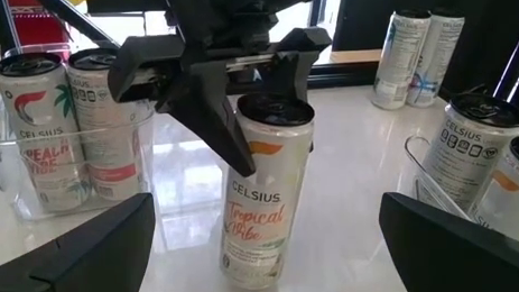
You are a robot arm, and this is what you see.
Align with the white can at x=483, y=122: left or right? Right
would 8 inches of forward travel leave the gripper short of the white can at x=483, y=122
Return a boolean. False
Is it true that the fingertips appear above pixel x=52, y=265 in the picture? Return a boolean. True
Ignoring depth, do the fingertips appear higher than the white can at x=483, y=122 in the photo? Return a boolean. False
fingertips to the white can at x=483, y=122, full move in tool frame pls Right: 7.0 inches, down: 1.0 inches and forward: 6.6 inches
